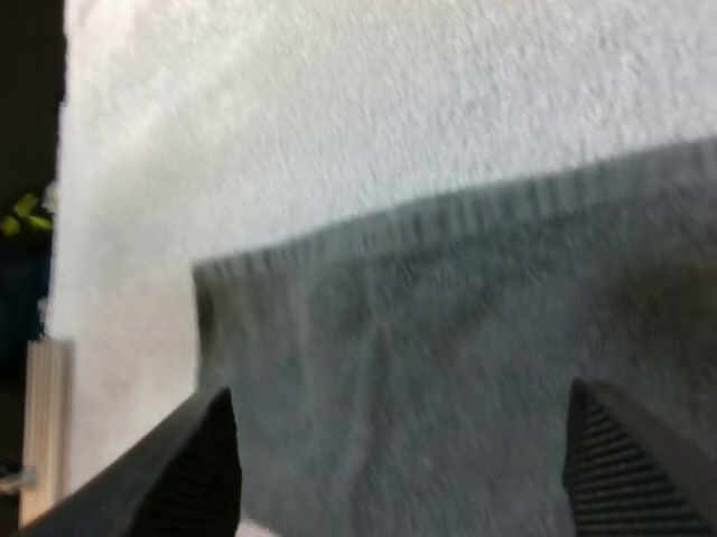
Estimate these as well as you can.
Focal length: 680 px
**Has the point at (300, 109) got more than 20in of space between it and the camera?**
no

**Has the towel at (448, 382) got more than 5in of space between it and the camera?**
yes

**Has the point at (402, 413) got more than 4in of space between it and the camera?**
yes

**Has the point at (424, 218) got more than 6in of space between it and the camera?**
yes

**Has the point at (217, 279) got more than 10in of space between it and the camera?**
yes

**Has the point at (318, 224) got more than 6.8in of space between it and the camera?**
yes

